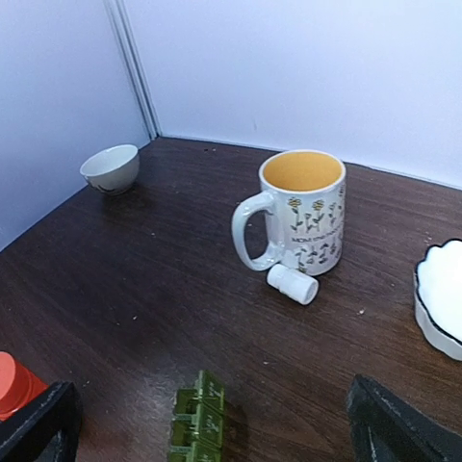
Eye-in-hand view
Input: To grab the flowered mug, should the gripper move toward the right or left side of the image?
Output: right
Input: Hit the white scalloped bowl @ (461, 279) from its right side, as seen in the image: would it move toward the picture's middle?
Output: yes
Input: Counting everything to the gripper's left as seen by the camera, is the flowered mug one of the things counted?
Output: no
